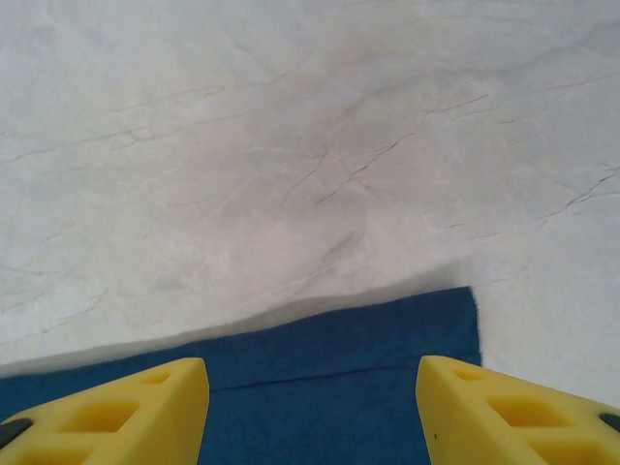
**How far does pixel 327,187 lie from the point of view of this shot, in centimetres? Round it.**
~15cm

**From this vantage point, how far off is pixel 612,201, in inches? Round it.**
~6in

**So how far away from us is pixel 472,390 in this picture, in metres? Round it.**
~0.07m

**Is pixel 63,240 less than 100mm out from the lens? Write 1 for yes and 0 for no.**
0

